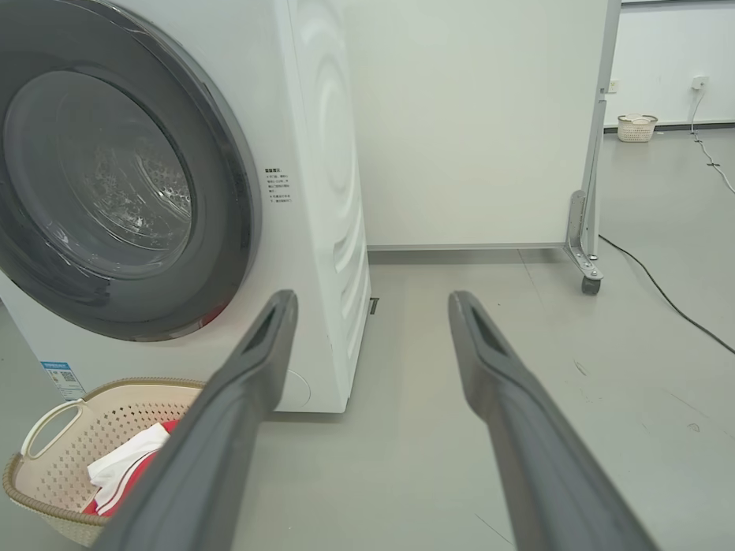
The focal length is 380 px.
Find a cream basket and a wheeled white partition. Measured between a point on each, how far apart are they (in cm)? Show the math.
Cream basket: at (50, 463), depth ≈ 57.4 cm
Wheeled white partition: at (587, 243), depth ≈ 110.1 cm
Offset in the image plane ≈ 121.2 cm
Depth offset = 110.1 − 57.4 = 52.7 cm
Distance = √(offset in the image plane² + depth offset²) = √(121.2² + 52.7²) = 132.2 cm
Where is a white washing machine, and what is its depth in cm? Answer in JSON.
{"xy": [319, 188], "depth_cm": 57.7}
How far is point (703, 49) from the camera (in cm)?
246.8
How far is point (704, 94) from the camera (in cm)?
258.5
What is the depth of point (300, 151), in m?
0.497
